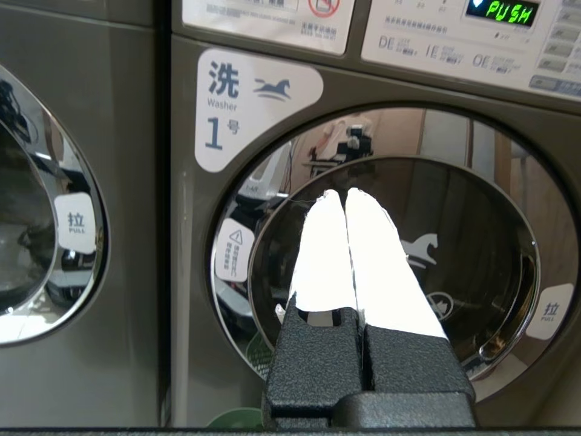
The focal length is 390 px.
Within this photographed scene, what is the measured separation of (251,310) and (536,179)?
1.428ft

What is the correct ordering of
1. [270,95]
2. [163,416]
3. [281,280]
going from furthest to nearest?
[163,416], [281,280], [270,95]

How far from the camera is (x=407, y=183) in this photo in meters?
0.502

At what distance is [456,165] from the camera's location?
0.480m

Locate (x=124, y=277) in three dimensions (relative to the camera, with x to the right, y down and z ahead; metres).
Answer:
(-0.270, 0.096, 0.660)

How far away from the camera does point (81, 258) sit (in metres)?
0.636

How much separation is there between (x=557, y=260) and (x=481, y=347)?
0.623ft

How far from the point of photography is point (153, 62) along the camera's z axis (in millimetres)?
525

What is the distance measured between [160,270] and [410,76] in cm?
49.9

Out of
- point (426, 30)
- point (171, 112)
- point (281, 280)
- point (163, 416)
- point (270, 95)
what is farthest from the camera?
point (163, 416)

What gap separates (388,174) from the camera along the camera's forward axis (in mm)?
499

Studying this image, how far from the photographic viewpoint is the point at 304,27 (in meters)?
0.428

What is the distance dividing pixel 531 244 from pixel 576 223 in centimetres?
6.2

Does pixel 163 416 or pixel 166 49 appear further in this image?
pixel 163 416

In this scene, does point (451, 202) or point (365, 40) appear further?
point (451, 202)

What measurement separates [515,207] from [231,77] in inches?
15.51

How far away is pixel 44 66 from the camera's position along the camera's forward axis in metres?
0.507

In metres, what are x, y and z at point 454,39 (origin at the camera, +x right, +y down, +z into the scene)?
(0.174, -0.189, 0.407)

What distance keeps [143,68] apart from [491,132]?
0.441 metres

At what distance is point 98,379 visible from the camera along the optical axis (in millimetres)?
764

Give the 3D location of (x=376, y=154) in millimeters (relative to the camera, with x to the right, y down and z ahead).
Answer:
(107, -78, 486)

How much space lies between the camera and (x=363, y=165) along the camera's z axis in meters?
0.495

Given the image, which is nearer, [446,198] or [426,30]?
[426,30]
